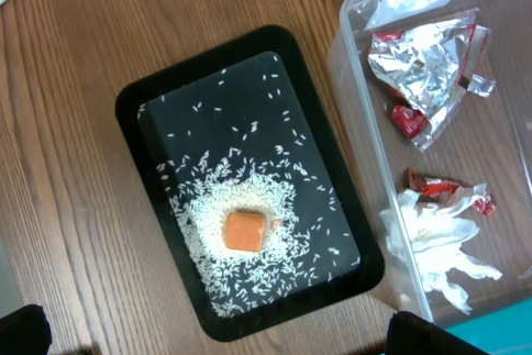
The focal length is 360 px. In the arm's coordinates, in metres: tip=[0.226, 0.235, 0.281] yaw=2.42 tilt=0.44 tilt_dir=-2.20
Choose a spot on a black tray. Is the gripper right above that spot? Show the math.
Black tray: at (269, 40)
Spot straight below the gripper: (229, 228)
Offset right in the picture ≈ 0.039 m
Offset up in the picture ≈ 0.193 m
Picture right, in the arm's axes = (cos(yaw), sin(yaw)) = (cos(2.42), sin(2.42)) = (-0.751, 0.661)
Picture up, in the arm's axes = (-sin(yaw), cos(yaw)) = (-0.661, -0.751)
Move = offset right · picture right + offset up · picture up = 0.039 · (-0.751, 0.661) + 0.193 · (-0.661, -0.751) = (-0.157, -0.119) m
Goal = tip + move = (0.226, 0.235) + (-0.157, -0.119) = (0.069, 0.116) m
Distance to move = √((-0.157)² + (-0.119)²) = 0.197 m
Lined up (within 0.02 m)? 0.197 ≥ 0.02, so no
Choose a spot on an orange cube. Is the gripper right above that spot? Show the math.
Orange cube: at (245, 224)
Spot straight below the gripper: (229, 228)
Offset right in the picture ≈ 0.017 m
Offset up in the picture ≈ 0.004 m
Picture right, in the arm's axes = (cos(yaw), sin(yaw)) = (cos(2.42), sin(2.42)) = (-0.751, 0.661)
Picture up, in the arm's axes = (-sin(yaw), cos(yaw)) = (-0.661, -0.751)
Move = offset right · picture right + offset up · picture up = 0.017 · (-0.751, 0.661) + 0.004 · (-0.661, -0.751) = (-0.015, 0.008) m
Goal = tip + move = (0.226, 0.235) + (-0.015, 0.008) = (0.211, 0.243) m
Distance to move = √((-0.015)² + 0.008²) = 0.017 m
Lined up (within 0.02 m)? 0.017 < 0.02, so yes
